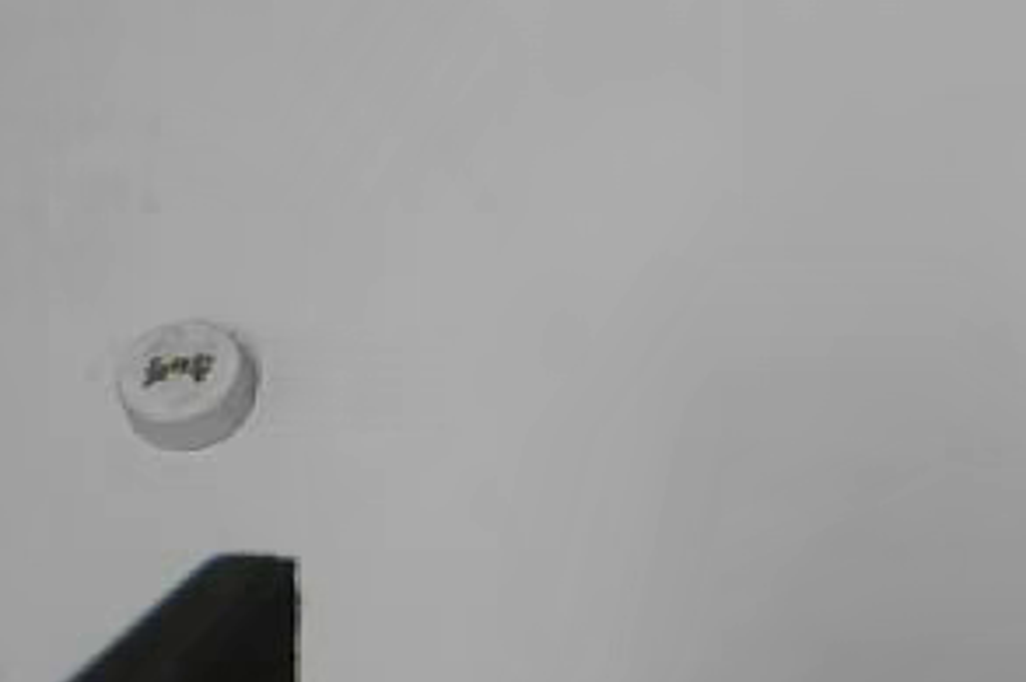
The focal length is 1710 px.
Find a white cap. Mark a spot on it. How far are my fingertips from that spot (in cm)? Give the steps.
Where the fingertips would meet: at (713, 677), depth ~ 12.1 cm
White cap: at (187, 379), depth ~ 41.5 cm
Forward = object depth - fingertip depth = 41.5 - 12.1 = 29.4 cm
Right of the fingertips ~ -13.0 cm
Down from the fingertips ~ -1.0 cm
Straight-line distance = sqrt(forward**2 + right**2 + down**2) = sqrt(29.4**2 + (-13.0)**2 + (-1.0)**2) = 32.2 cm
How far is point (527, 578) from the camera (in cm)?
39.4
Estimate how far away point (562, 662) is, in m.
0.382
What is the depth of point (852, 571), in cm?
39.8
